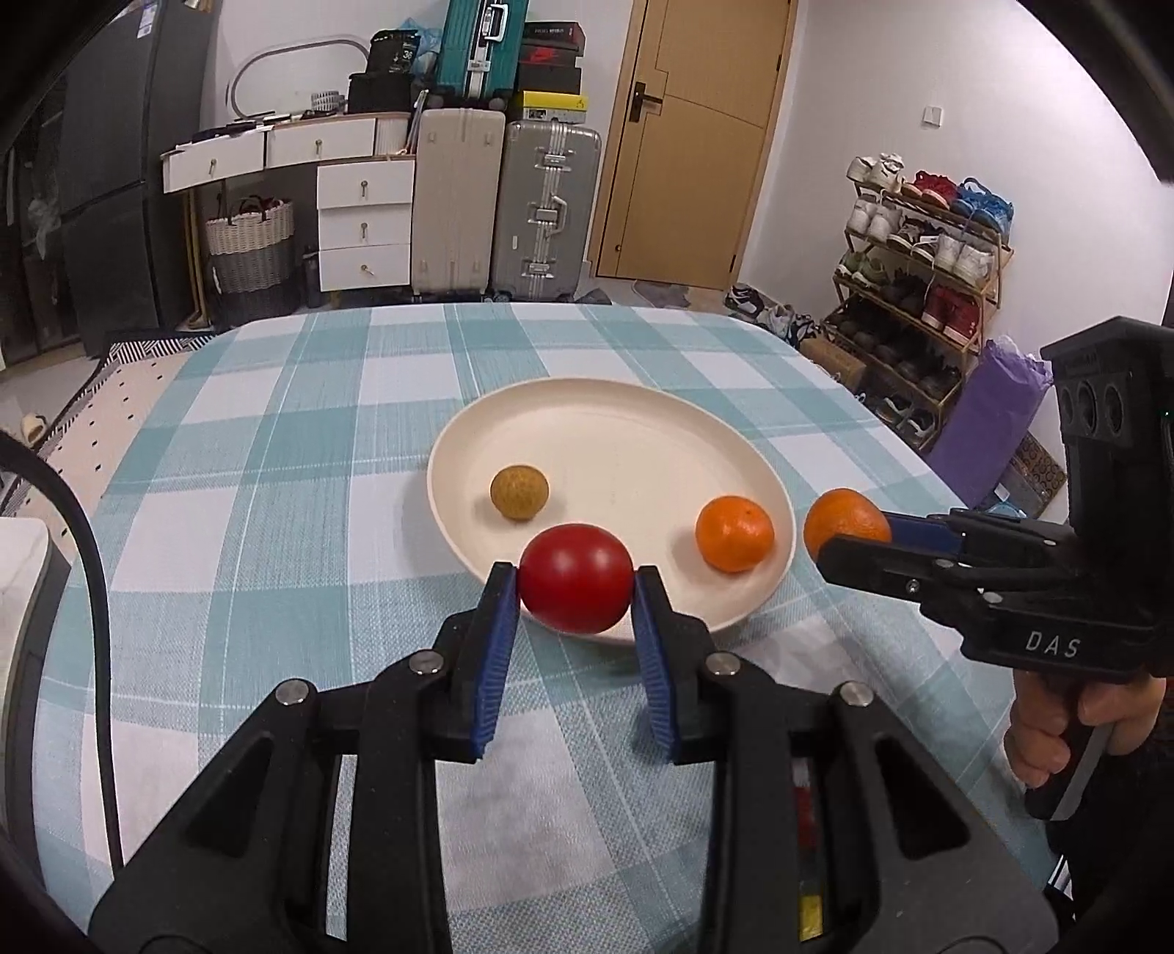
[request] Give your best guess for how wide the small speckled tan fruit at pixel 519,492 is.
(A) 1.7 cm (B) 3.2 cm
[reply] (B)
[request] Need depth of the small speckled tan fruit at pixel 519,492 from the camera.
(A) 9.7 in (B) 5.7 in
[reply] (A)
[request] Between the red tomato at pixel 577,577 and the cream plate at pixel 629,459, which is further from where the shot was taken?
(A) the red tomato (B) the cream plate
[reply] (B)
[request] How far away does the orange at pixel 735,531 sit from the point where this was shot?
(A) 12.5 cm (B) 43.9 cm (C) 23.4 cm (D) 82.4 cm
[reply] (C)
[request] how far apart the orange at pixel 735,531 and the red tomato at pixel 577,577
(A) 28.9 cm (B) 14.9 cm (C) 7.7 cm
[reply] (B)
